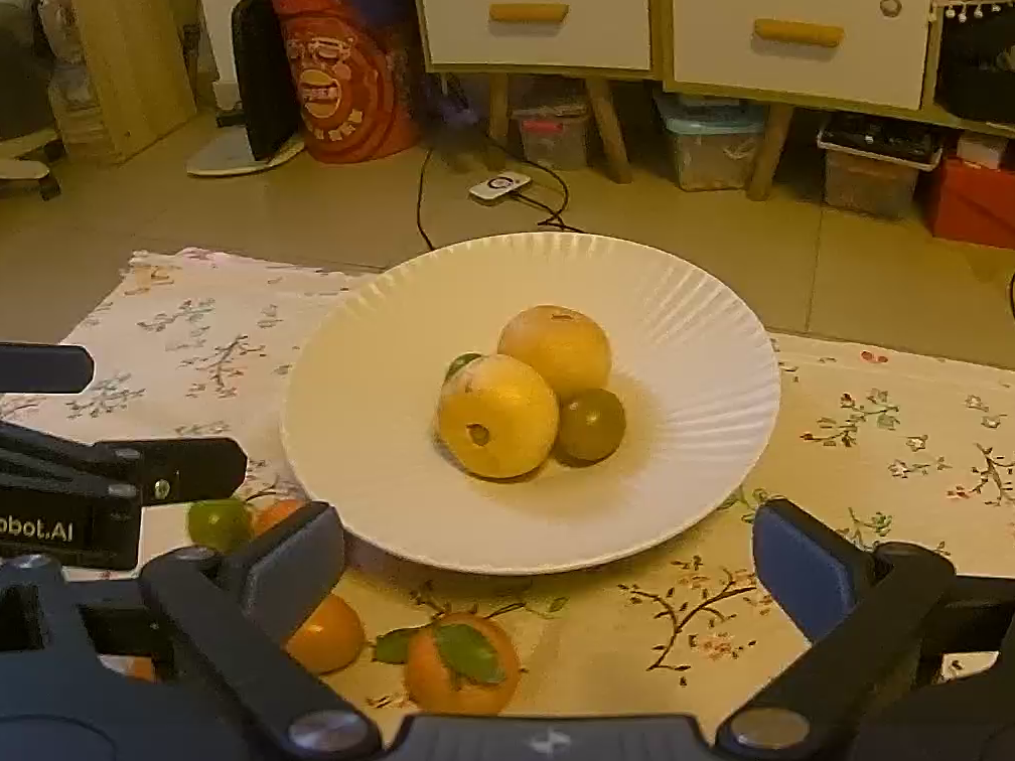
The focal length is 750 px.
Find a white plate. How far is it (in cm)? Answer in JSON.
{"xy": [696, 364], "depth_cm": 33.3}
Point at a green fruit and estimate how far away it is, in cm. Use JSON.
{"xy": [590, 419], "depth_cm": 30.7}
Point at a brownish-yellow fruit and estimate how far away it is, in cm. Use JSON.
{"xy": [556, 341], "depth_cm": 32.1}
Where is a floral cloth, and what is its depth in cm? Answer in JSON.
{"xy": [640, 619], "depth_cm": 25.7}
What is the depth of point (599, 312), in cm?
37.4
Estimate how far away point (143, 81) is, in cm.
158.2
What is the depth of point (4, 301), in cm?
115.5
